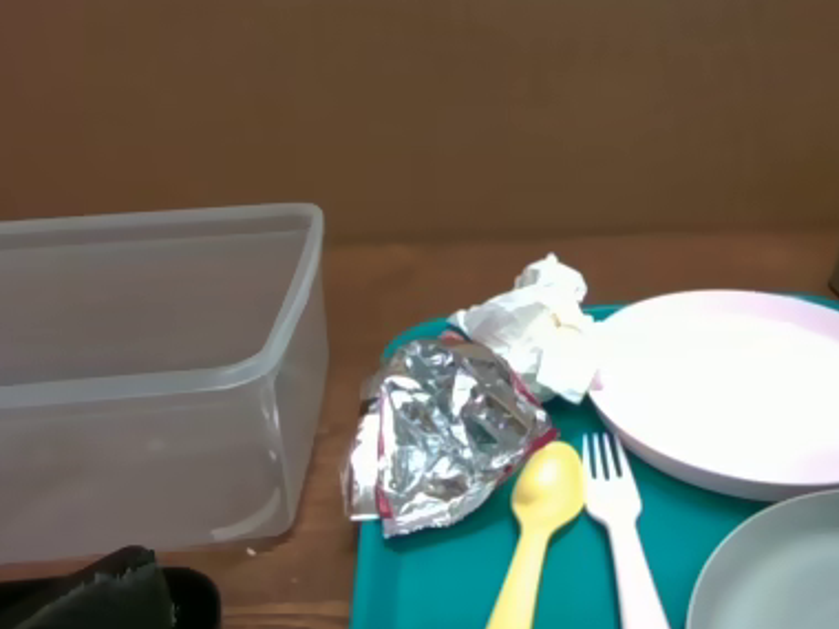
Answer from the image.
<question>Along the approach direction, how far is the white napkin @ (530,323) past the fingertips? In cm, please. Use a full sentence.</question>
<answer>Depth-wise, along the approach, the white napkin @ (530,323) lies in front of the fingers by 27.2 centimeters.</answer>
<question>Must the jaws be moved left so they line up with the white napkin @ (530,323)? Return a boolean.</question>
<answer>false</answer>
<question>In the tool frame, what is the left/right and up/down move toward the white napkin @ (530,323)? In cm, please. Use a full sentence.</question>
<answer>The alignment correction needed for the white napkin @ (530,323) in the gripper's own frame is 1.0 centimeters to the right and 9.0 centimeters down.</answer>
